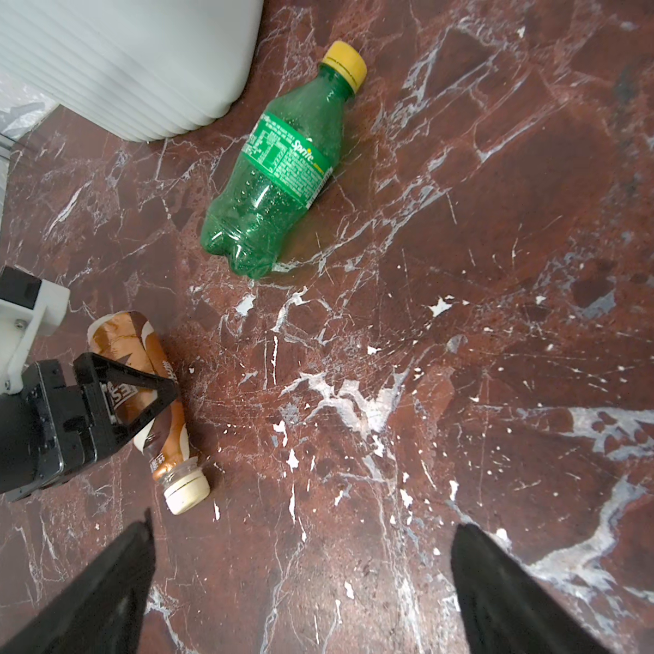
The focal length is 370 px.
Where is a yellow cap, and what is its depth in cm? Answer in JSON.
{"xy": [341, 58], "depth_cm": 24.3}
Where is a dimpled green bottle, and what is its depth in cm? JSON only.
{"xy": [287, 162], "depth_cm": 24.3}
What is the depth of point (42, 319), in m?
0.268
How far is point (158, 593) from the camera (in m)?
0.316
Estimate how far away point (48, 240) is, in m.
0.531
